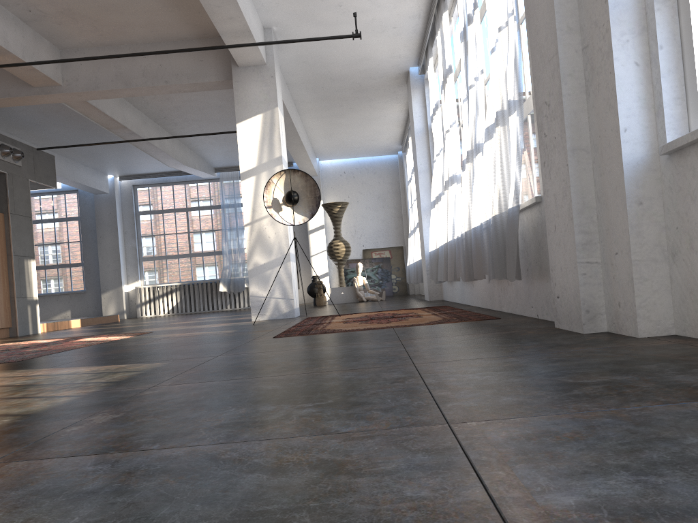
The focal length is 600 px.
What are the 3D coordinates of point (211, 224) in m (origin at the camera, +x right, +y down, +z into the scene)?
(-4.61, -1.42, 17.05)

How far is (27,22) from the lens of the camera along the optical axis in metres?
7.49

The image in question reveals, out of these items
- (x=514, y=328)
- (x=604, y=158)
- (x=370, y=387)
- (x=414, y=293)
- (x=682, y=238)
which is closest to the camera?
(x=370, y=387)

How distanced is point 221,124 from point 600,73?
10.8 meters

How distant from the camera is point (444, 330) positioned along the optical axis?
410cm

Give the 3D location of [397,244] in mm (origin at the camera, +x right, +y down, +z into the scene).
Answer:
(653, -848, 17123)

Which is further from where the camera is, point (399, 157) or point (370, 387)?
point (399, 157)

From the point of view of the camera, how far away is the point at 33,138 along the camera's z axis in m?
12.5

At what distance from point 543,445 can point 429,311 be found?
17.9ft

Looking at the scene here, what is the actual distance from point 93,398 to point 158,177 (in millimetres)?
15621

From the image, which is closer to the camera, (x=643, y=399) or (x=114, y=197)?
(x=643, y=399)

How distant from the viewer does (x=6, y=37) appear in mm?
7088

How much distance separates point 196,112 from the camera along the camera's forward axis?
38.3 ft

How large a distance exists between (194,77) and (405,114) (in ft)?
18.7

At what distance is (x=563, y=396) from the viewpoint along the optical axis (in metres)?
1.65

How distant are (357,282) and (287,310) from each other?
5399 millimetres

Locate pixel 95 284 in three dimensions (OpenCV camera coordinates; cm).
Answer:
(-788, 27, 1701)

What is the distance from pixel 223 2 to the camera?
6.39 m

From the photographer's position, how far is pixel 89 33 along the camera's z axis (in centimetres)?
795

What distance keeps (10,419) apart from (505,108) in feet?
12.4

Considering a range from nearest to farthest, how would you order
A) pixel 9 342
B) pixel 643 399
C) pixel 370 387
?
pixel 643 399, pixel 370 387, pixel 9 342

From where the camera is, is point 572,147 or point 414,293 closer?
point 572,147

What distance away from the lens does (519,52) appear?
4249 mm
